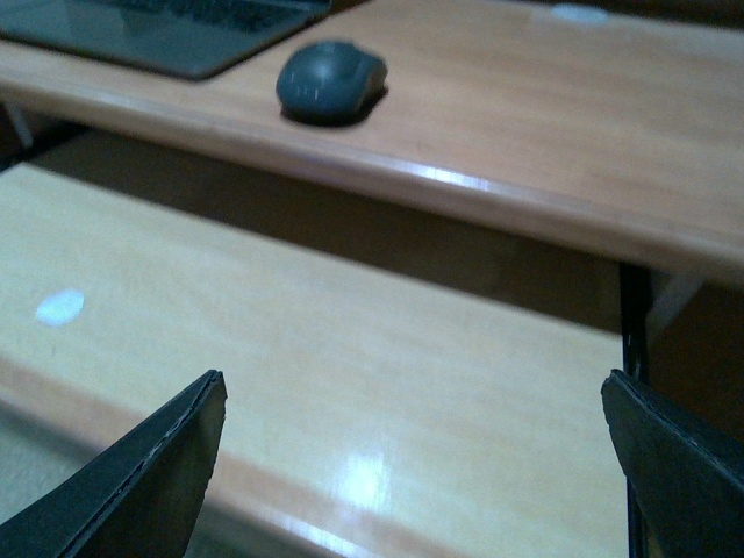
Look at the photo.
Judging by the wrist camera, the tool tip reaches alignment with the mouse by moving up.
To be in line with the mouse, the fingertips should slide 1.4 in left.
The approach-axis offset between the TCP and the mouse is 9.8 in.
